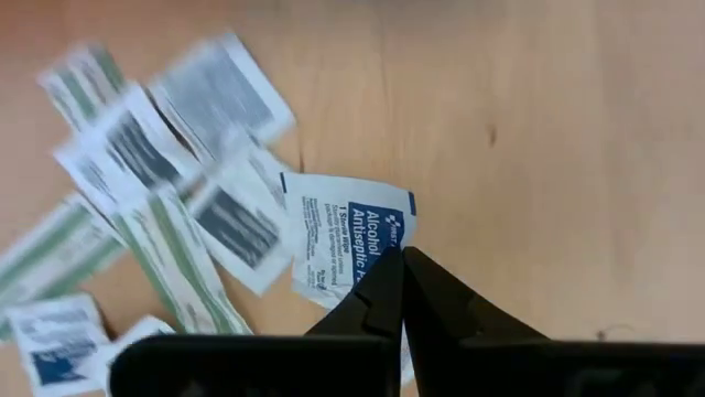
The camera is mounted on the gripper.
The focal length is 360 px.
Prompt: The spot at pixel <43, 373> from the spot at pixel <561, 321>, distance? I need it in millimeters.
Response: Approximately 255 millimeters

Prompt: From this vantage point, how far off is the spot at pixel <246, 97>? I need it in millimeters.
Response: Approximately 156 millimeters

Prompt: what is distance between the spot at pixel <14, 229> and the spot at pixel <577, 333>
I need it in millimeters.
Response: Approximately 274 millimeters

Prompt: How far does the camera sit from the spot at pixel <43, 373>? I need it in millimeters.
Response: Approximately 176 millimeters

